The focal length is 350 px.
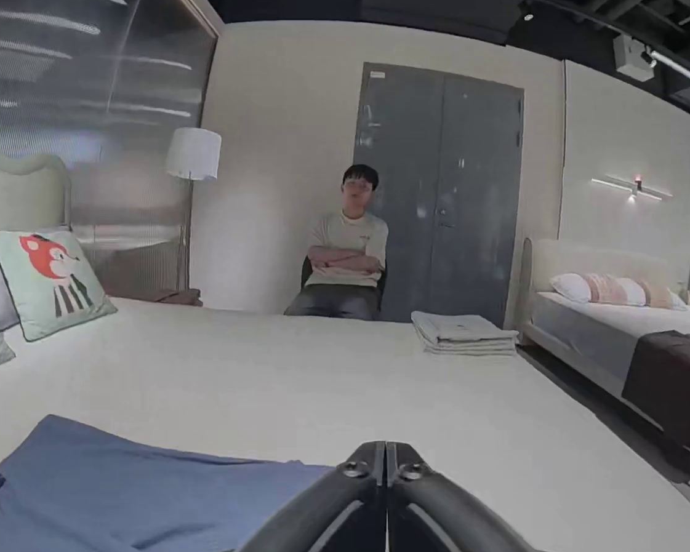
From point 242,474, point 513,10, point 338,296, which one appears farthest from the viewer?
point 513,10

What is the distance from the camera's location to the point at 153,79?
6.513ft

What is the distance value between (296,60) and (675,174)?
159.90 inches

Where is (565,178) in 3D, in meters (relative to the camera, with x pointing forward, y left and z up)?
(2.645, -1.945, 0.910)

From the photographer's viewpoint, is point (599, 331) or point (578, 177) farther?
point (578, 177)

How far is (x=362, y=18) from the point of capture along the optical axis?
2.572 meters

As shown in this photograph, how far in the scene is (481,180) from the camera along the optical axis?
2727mm

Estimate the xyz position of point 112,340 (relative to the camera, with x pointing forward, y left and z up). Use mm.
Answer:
(869, 676, -171)

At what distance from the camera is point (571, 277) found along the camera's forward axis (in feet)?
7.704

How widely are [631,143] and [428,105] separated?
2146mm

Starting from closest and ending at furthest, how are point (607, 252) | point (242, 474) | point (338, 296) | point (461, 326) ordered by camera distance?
1. point (242, 474)
2. point (461, 326)
3. point (338, 296)
4. point (607, 252)

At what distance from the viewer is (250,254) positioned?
2.813 m

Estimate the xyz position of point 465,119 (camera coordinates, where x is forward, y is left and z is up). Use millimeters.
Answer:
(2670, -979, 1352)

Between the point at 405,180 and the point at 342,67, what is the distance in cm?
113.8

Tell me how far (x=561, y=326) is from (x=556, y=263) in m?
0.691

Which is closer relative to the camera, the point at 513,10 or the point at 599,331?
the point at 599,331

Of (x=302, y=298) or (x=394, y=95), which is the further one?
(x=394, y=95)

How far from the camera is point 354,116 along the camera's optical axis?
2.706 meters

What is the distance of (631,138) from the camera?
2.542 metres

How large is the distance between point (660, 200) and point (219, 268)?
438.1 cm

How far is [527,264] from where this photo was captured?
2680 mm

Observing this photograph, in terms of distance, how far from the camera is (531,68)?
8.431ft

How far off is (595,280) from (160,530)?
292.5 cm
